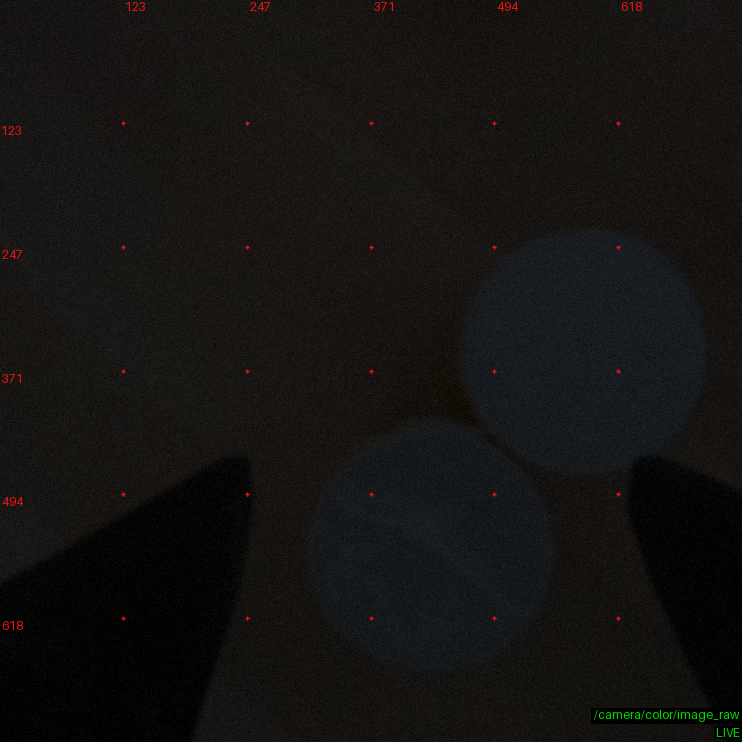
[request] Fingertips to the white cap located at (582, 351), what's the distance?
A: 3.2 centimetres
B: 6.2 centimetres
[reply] A: 3.2 centimetres
